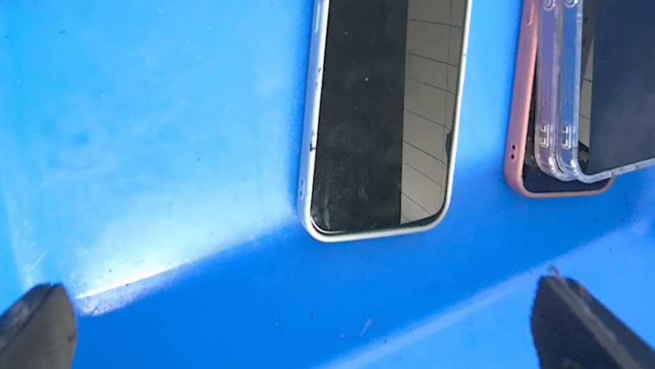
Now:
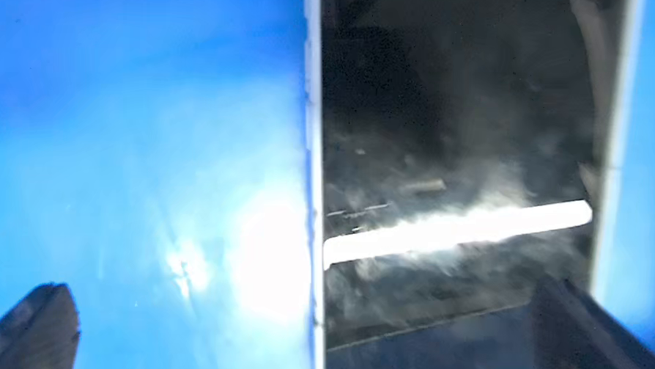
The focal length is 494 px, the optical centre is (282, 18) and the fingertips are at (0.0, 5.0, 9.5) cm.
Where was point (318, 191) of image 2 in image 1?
[321, 56]
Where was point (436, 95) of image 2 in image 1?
[385, 5]
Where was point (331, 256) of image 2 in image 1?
[323, 102]
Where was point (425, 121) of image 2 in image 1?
[379, 19]
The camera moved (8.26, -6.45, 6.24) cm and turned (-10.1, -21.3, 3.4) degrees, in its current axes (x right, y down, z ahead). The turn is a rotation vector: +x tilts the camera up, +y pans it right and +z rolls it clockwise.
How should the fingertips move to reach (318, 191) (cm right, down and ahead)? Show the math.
In image 1: (321, 56)
Lens distortion: small
Without the rotation = (321, 56) rotated by (10.1, 21.3, -3.4) degrees = (522, -42)
Parallax in y = -42 - 191 = -233 px
Pixels from centre = -42 - 18 = -60 px
Depth = (focal length * move down - pixels from centre * move ahead) / parallax = (494 * (-6.45) - (-60) * 6.24) / (-233) = (-3186.3 - (-374.4)) / (-233) = -2811.9 / (-233) = 12.1 cm
Right of the camera ≈ 0.9 cm
Down from the camera ≈ 4.0 cm
Offset = (right, down, depth) - fingertips = (0.9, 4.0, 12.1) - (0.0, 5.0, 9.5) = (0.9, -1.0, 2.6) cm
Between the fingers? no
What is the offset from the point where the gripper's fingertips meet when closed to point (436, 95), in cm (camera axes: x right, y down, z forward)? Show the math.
In image 1: (385, 5)
Lens distortion: small
Without the rotation = (385, 5) rotated by (10.1, 21.3, -3.4) degrees = (606, -108)
Parallax in y = -108 - 95 = -203 px
Pixels from centre = -108 - 18 = -126 px
Depth = (focal length * move down - pixels from centre * move ahead) / parallax = (494 * (-6.45) - (-126) * 6.24) / (-203) = (-3186.3 - (-786.24)) / (-203) = -2400.06 / (-203) = 11.8 cm
Right of the camera = (x - centre x) * depth / focal length = (436 - 282) * 11.8 / 494 = 3.7 cm
Down from the camera = (y - centre y) * depth / focal length = (95 - 18) * 11.8 / 494 = 1.8 cm
Offset = (right, down, depth) - fingertips = (3.7, 1.8, 11.8) - (0.0, 5.0, 9.5) = (3.7, -3.2, 2.3) cm
Between the fingers? no
